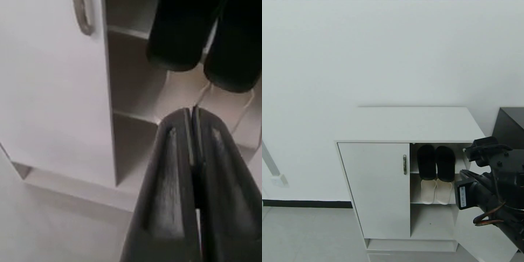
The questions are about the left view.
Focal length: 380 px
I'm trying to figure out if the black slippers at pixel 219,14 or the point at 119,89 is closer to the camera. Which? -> black slippers at pixel 219,14
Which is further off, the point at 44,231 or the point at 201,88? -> point at 44,231
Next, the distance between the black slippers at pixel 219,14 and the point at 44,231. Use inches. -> 26.2
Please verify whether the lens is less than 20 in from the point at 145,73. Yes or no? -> No.
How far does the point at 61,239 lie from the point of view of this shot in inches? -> 36.5
